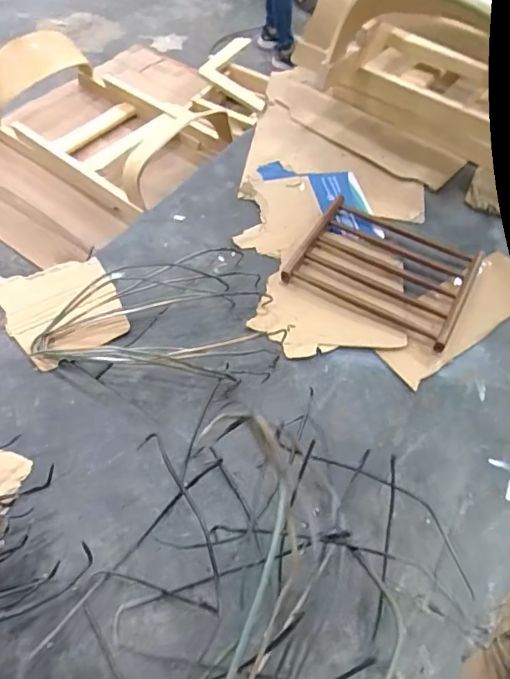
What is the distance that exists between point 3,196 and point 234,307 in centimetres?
148.4

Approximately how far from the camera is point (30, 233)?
6.531 feet

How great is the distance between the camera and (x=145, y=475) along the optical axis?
82.0 cm

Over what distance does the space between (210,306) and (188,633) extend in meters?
0.567

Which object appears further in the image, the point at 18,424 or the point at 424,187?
the point at 424,187

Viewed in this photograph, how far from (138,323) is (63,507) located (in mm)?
360

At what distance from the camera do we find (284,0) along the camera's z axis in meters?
2.480

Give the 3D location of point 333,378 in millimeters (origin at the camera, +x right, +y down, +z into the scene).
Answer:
(148, 73, 945)

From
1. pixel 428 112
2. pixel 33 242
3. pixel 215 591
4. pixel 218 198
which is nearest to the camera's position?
pixel 215 591

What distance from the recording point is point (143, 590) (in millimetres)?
730

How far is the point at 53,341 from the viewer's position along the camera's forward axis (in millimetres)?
950

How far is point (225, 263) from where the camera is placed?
1074mm

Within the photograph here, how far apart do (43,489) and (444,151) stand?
1.216 m

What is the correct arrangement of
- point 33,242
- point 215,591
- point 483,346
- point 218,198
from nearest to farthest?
point 215,591 < point 483,346 < point 218,198 < point 33,242

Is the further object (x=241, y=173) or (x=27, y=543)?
(x=241, y=173)

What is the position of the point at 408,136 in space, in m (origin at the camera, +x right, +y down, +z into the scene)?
(0.406, -0.535, 1.328)

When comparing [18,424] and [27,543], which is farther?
[18,424]

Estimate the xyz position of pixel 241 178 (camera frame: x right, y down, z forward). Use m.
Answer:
(-0.034, -0.394, 1.235)

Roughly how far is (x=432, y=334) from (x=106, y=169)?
4.651ft

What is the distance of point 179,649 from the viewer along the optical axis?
68.8cm

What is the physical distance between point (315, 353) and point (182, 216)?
1.547 ft

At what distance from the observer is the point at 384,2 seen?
3.768 ft

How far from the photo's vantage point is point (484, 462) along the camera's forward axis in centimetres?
86.5
